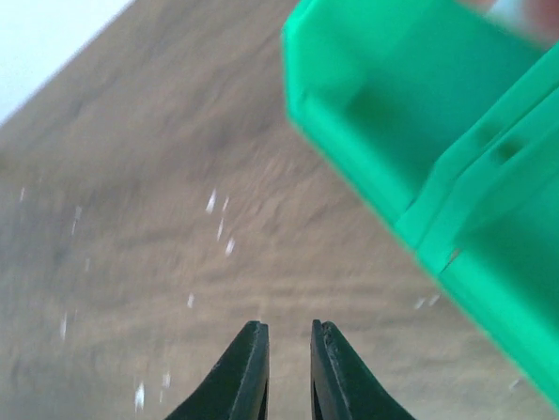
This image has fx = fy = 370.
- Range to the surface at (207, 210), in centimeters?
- I'd estimate 31.9 cm.
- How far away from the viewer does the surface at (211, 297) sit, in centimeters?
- Estimated at 30.2 cm.
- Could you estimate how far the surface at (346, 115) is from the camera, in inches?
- Looks like 9.6 in.
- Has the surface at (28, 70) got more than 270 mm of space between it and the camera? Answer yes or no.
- Yes.
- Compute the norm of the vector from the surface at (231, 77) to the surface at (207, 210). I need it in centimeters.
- It's about 11.8 cm.
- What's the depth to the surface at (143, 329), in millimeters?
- I'd say 349 mm.
